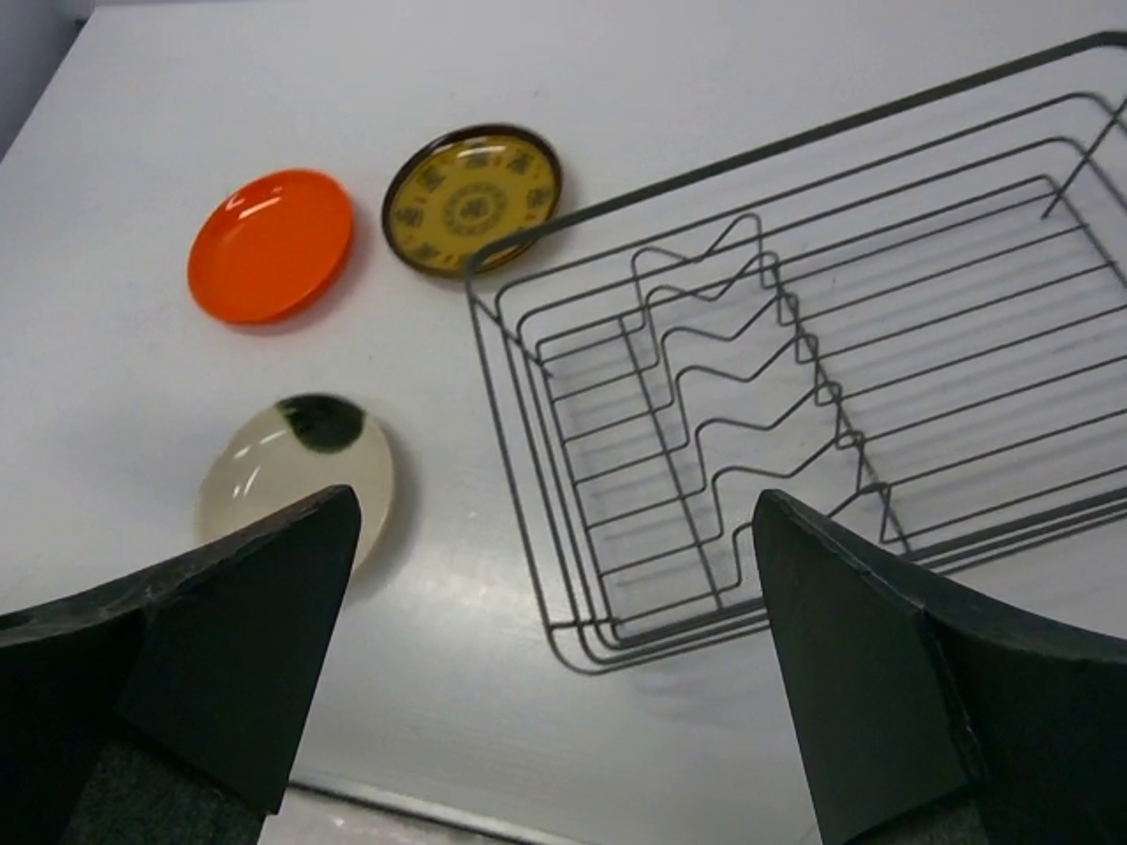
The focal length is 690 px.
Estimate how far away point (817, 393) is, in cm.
44.9
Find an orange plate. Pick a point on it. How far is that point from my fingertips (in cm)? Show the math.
Where the fingertips would meet: at (551, 506), depth ≈ 14.9 cm
Orange plate: at (272, 247), depth ≈ 58.3 cm
Ahead = object depth - fingertip depth = 58.3 - 14.9 = 43.4 cm
Right of the fingertips ≈ -25.5 cm
Down from the fingertips ≈ -16.3 cm
Straight-line distance = √(ahead² + right² + down²) = √(43.4² + (-25.5)² + (-16.3)²) = 52.9 cm
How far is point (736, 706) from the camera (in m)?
0.387
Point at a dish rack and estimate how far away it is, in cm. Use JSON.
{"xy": [863, 315], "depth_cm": 46.5}
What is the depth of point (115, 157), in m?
0.680
